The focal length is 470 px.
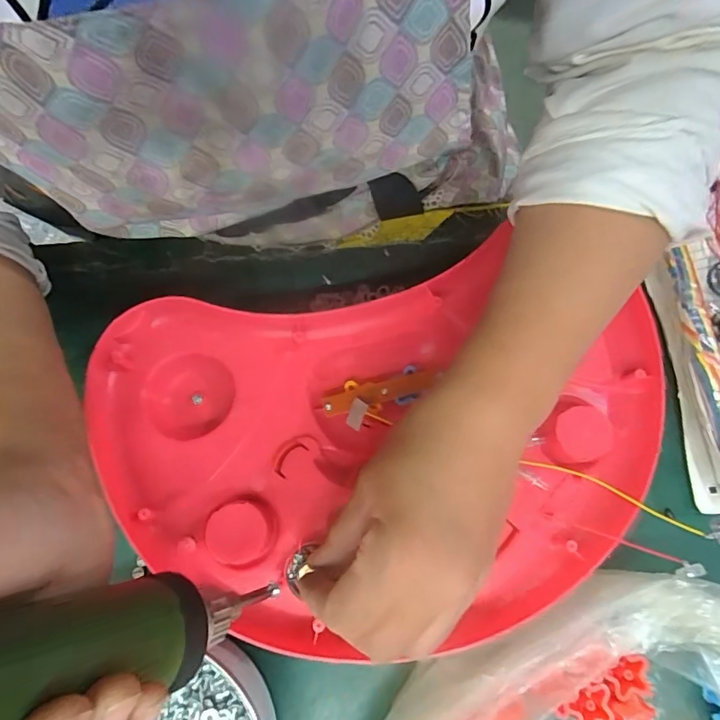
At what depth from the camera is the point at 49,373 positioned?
229mm

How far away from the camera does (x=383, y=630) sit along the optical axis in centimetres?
19.4

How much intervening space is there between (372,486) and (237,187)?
0.520 feet

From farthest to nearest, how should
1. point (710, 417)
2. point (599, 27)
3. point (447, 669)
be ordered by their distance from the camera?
point (710, 417) → point (447, 669) → point (599, 27)

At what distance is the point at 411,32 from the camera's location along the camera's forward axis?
0.614 ft

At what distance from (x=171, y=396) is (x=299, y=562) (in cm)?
13.3

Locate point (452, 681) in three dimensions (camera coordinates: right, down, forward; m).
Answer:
(0.049, 0.171, 0.247)

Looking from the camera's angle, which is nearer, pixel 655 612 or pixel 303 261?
pixel 655 612

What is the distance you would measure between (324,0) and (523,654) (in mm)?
312

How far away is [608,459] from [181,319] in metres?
0.280

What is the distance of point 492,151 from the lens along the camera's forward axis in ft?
1.152

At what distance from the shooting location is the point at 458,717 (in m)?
0.240

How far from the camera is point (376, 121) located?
21.5 centimetres

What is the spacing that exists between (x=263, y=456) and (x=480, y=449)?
0.136 metres

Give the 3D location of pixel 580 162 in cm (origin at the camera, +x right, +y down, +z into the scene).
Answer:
(10.8, -9.6, 22.7)

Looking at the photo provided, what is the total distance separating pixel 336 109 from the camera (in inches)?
7.96

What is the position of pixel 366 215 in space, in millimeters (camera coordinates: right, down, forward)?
(5, -105, 337)

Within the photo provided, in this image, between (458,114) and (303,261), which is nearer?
(458,114)

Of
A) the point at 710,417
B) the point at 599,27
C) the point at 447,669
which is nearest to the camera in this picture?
the point at 599,27

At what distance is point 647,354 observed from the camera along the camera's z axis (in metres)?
0.288

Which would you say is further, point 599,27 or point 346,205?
point 346,205

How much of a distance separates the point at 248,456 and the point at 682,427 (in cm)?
29.2

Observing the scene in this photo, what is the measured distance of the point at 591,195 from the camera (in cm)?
22.0
